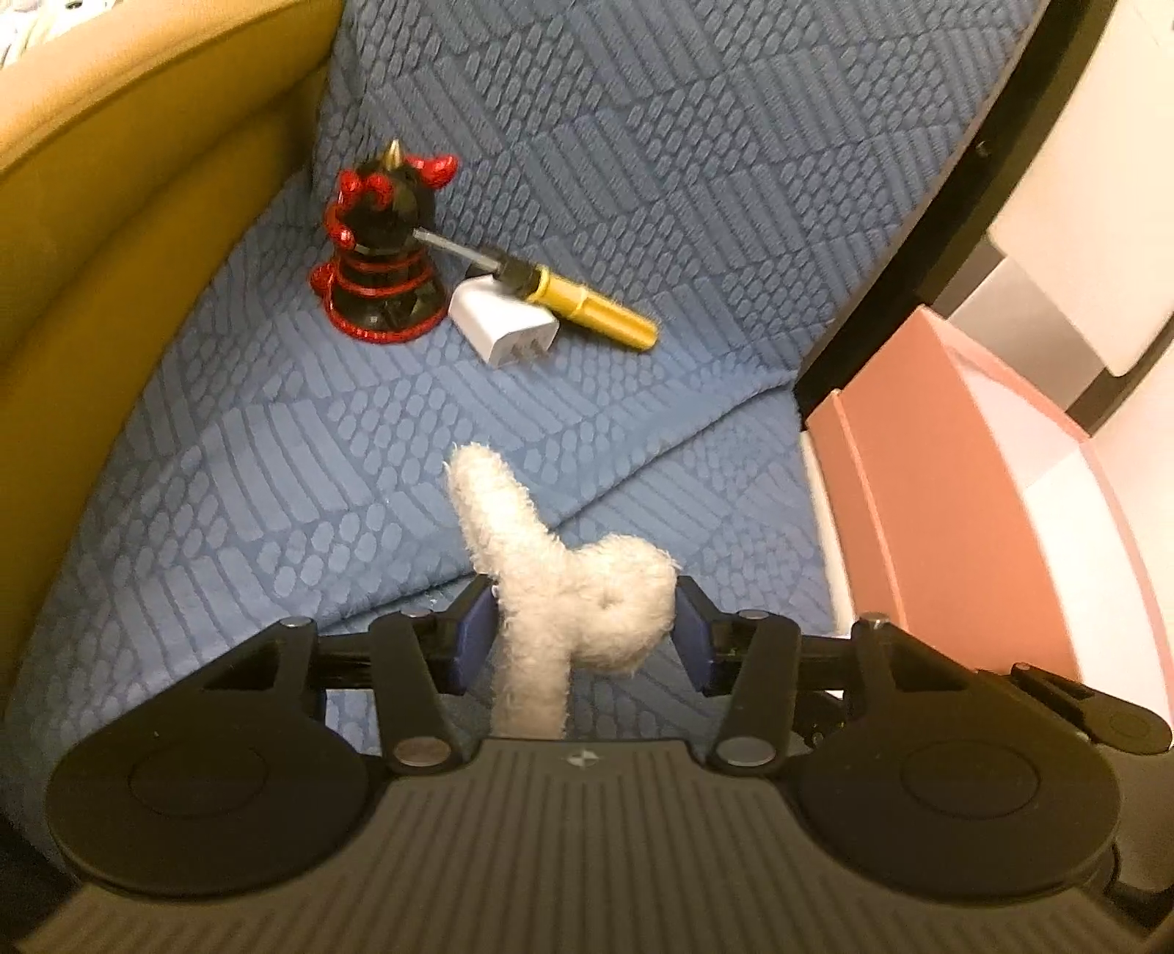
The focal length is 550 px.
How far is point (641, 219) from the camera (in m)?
0.302
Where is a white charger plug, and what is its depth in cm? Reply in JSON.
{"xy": [503, 329], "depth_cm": 27.6}
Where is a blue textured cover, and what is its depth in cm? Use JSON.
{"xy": [719, 164], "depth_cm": 27.6}
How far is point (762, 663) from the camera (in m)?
0.084
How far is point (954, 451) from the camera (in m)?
0.246
